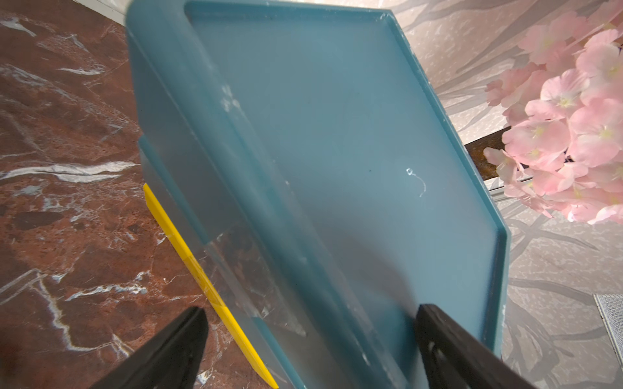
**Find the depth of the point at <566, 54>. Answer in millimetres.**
191 mm

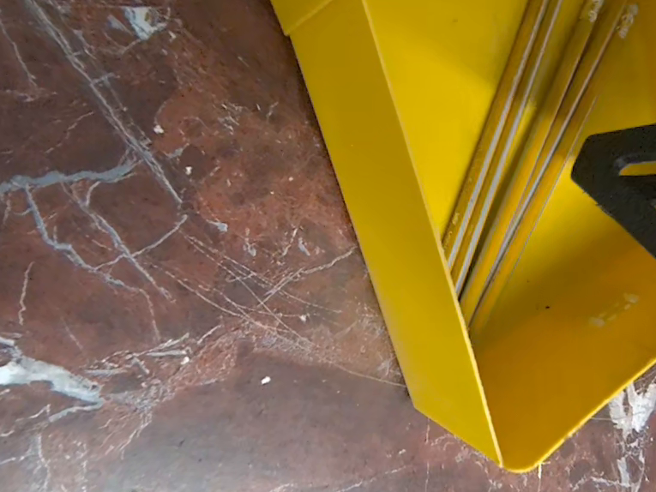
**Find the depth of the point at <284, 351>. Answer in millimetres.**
222 mm

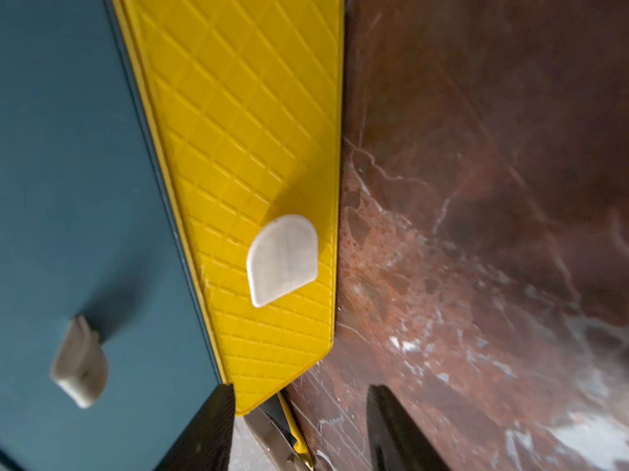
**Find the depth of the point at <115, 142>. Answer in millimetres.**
74 mm

